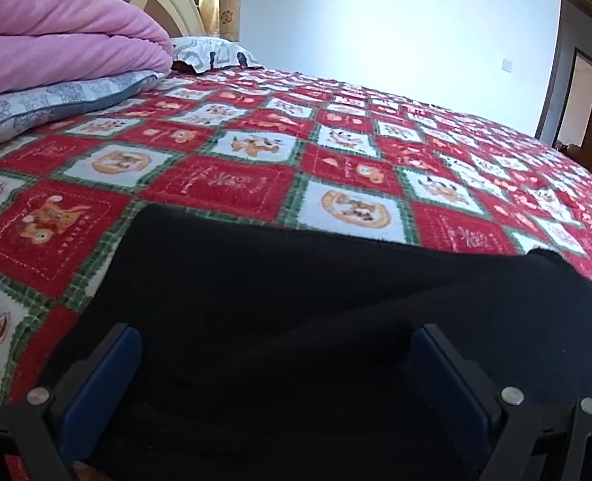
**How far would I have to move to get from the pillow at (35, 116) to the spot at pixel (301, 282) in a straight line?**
It comes to 385mm.

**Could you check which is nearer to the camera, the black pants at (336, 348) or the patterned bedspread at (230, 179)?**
The black pants, it seems.

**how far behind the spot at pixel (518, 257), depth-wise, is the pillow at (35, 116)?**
The pillow at (35, 116) is 109mm farther back.

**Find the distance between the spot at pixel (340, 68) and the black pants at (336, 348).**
I get 2368mm.

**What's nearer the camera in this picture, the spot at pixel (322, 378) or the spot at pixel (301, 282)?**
The nearer one is the spot at pixel (322, 378).

